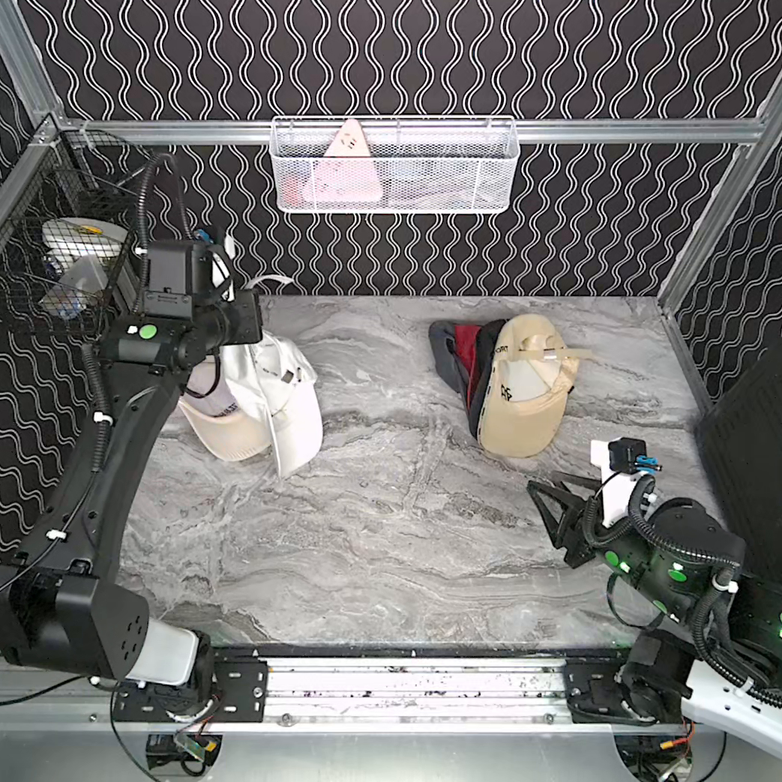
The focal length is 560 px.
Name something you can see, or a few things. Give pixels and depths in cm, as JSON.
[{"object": "pink triangular card", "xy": [338, 181], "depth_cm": 89.4}]
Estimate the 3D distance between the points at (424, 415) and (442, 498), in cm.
16.7
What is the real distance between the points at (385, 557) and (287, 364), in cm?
34.2
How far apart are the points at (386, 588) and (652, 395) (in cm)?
62.8
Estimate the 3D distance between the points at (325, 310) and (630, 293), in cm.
69.1
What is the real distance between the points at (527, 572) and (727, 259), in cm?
71.5
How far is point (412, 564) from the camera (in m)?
0.873
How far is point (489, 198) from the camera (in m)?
0.919
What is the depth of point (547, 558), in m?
0.880
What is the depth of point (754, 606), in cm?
50.8
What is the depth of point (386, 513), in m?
0.924
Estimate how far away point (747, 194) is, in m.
1.023
